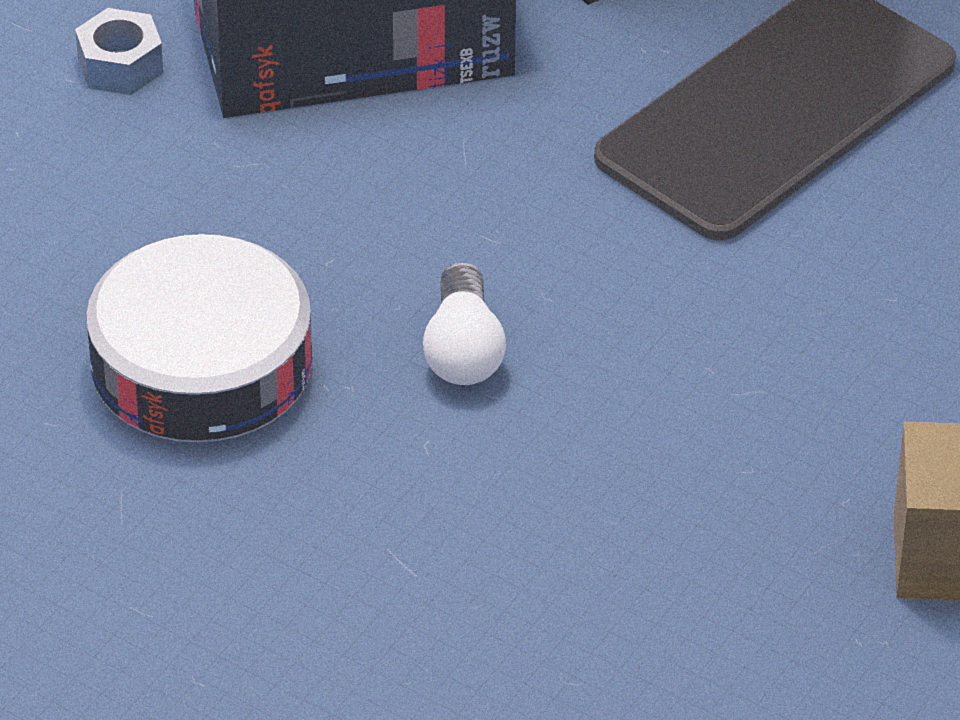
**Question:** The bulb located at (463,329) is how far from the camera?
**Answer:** 5.1 feet

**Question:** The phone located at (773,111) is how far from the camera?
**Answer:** 5.5 feet

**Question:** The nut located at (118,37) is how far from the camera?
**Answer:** 5.6 feet

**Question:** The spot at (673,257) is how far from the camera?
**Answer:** 5.3 feet

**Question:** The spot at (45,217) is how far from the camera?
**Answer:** 5.3 feet

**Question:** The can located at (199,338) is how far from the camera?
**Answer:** 5.0 feet

